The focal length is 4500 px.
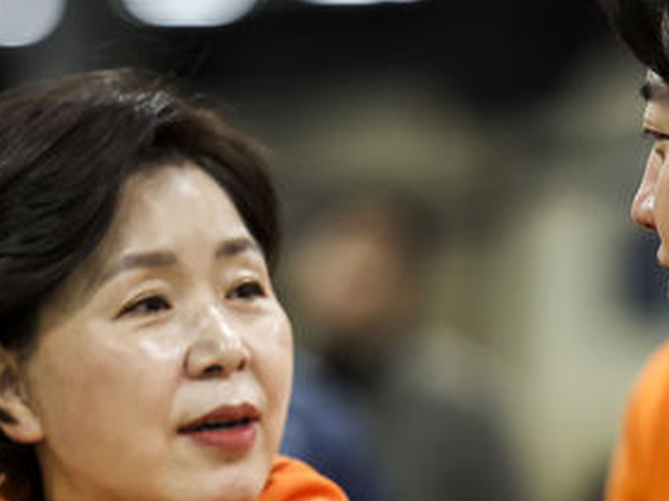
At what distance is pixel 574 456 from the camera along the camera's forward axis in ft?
78.9

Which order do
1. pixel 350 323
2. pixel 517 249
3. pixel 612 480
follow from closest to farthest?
pixel 612 480
pixel 350 323
pixel 517 249

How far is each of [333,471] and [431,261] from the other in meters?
17.8

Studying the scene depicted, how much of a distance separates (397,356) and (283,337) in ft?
27.0

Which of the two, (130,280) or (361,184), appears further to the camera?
(361,184)

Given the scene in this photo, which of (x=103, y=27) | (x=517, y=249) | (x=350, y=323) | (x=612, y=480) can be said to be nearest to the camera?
(x=612, y=480)

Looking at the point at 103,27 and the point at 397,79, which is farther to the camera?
the point at 397,79

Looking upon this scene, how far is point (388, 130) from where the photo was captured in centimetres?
2765

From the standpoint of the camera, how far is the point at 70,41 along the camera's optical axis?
19970 millimetres

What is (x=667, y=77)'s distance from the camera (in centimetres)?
414

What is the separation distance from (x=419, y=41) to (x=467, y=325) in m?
2.21

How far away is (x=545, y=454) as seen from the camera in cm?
2430

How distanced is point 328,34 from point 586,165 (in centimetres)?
313

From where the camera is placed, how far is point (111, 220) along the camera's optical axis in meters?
4.56

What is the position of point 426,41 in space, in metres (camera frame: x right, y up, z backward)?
(0.56, 1.27, -27.27)

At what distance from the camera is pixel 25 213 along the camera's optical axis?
4.53 metres

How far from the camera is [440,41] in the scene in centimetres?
2708

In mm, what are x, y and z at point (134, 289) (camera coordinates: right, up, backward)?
(-201, -40, -4554)

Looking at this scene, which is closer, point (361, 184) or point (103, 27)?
point (103, 27)

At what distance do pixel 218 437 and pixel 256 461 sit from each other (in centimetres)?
6

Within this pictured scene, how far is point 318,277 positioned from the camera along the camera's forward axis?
13.0 metres

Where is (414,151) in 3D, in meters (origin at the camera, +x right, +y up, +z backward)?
(0.49, 0.60, -27.41)

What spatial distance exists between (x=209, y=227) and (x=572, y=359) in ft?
66.2
